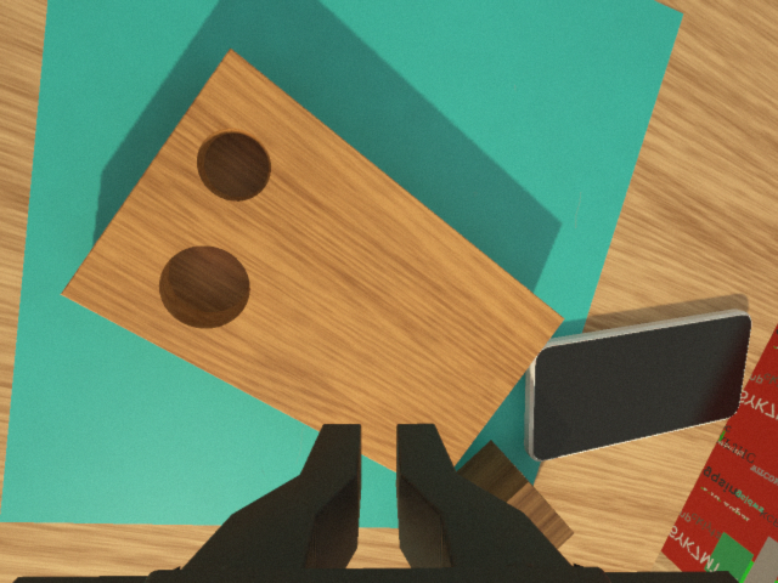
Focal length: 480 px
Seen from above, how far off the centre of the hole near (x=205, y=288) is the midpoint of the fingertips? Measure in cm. 5.0
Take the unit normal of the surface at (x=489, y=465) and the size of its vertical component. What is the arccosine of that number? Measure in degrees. 90
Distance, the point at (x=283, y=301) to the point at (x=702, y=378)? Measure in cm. 27.5
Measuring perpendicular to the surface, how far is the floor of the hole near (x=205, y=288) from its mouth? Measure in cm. 2.4
